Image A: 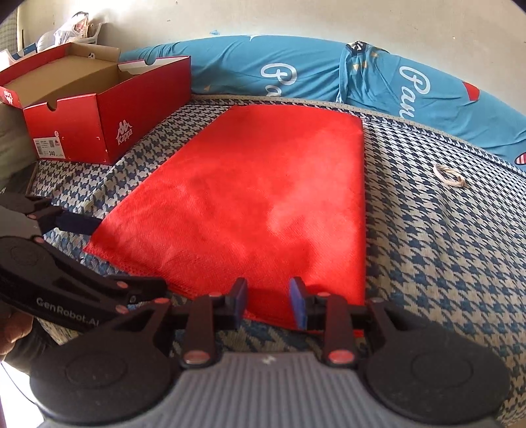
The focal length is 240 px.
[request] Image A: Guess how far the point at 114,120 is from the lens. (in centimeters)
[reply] approximately 28.7 cm
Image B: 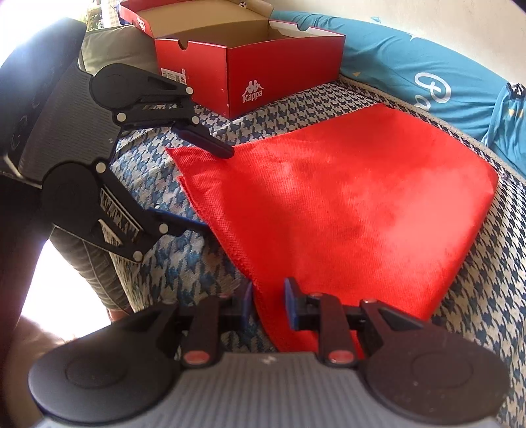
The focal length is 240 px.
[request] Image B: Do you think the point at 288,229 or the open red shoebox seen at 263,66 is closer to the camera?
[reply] the point at 288,229
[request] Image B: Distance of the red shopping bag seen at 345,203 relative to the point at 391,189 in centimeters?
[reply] approximately 6.2 cm
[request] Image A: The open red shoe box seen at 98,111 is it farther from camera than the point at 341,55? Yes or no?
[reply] no
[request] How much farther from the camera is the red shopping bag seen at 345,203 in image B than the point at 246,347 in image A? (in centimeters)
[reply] 7.5 cm
